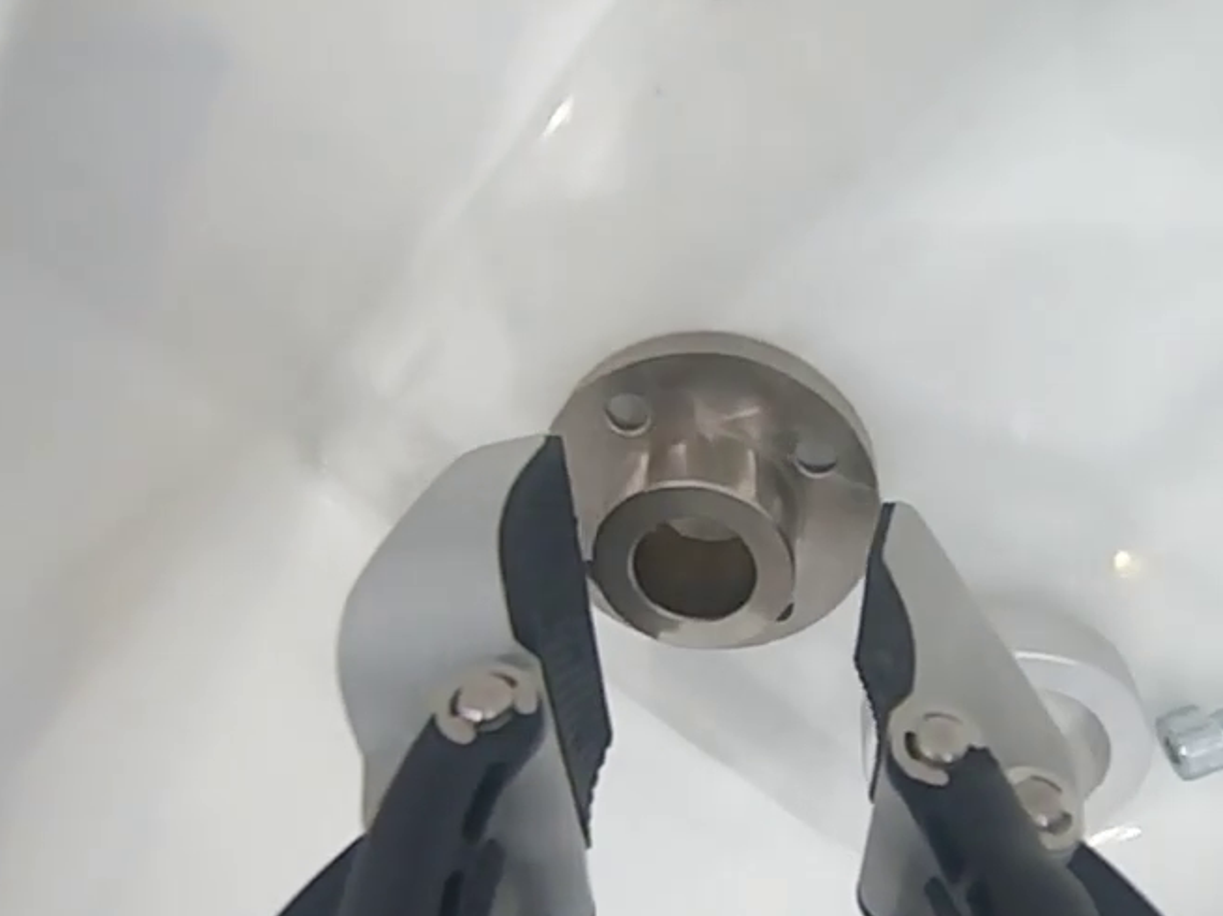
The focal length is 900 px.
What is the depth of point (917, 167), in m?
0.123
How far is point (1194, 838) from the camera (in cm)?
18.4
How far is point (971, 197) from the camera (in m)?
0.125
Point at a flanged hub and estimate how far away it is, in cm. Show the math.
Position in the image: (704, 419)
Edge pixels: (680, 336), (767, 641)
Size in pixels = sqrt((767 - 680)**2 + (641 - 336)**2) = 317 px
Real size ~ 4.8 cm
Depth = focal length * real size / size in pixels = 900 * 4.8 / 317 = 13.6 cm
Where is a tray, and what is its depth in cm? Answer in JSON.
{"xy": [1171, 94], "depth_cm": 11.5}
